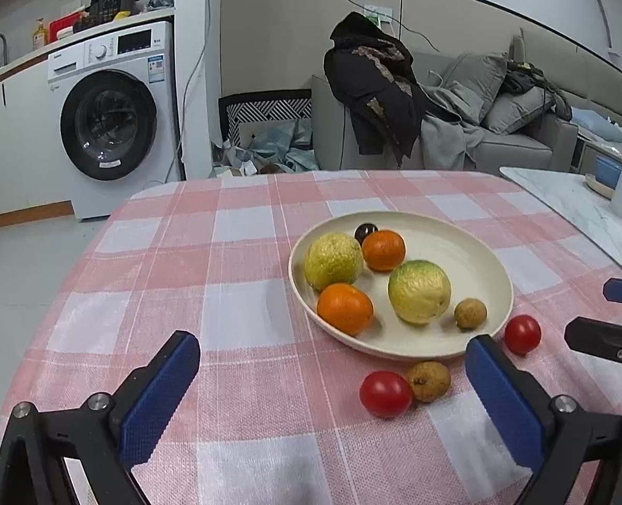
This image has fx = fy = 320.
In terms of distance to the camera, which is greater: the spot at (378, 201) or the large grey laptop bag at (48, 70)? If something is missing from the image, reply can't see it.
can't see it

For this photo, is the spot at (207, 9) or the dark plum closer to the camera? If something is missing from the image, reply can't see it.
dark plum

From the camera, how far is the small brown fruit at (471, 314), in cm? No need to be exact. Digits only. If something is missing from the image, reply can't see it.
26

Give the pixel coordinates of the washing machine. If something is missing from the image, reply can't see it.
(110, 122)

